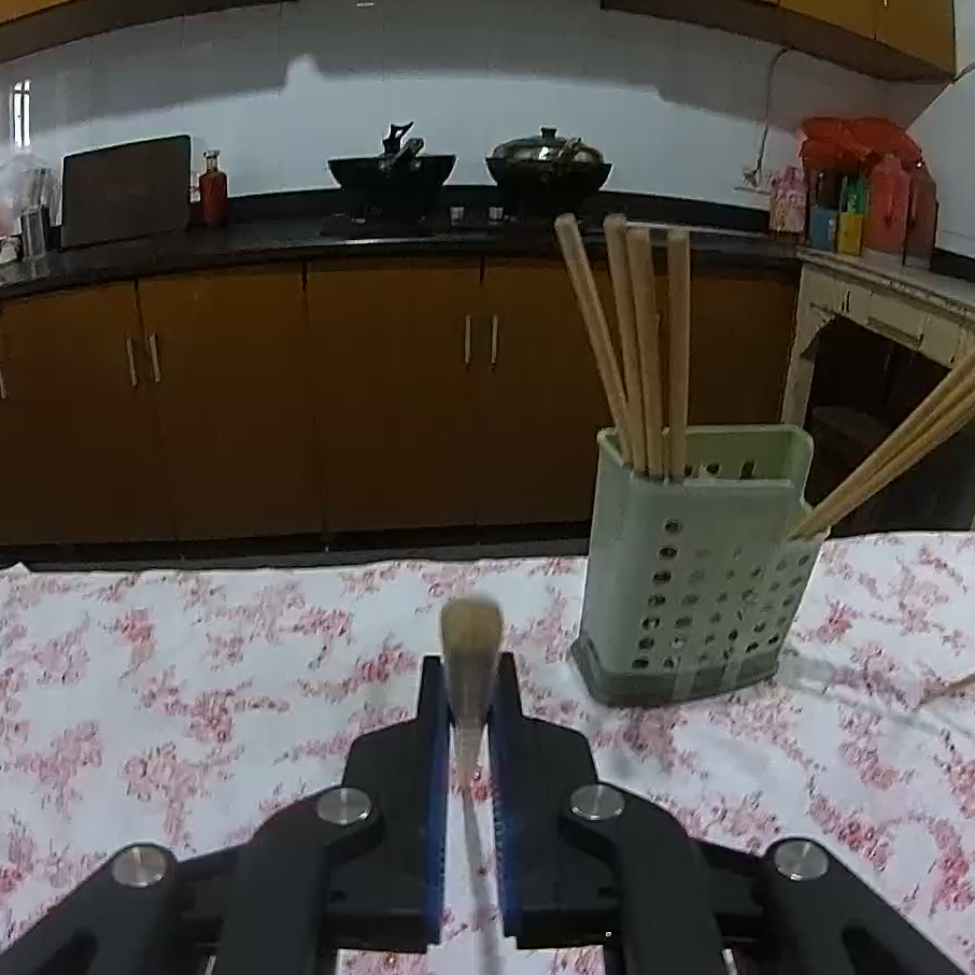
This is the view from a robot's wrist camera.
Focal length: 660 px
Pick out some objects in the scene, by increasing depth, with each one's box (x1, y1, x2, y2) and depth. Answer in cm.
- green plastic basket: [573, 425, 823, 706]; 32.2 cm
- wooden cabinet: [2, 282, 172, 543]; 132.8 cm
- wooden cabinet: [138, 265, 323, 539]; 137.0 cm
- wooden cabinet: [307, 259, 486, 532]; 142.0 cm

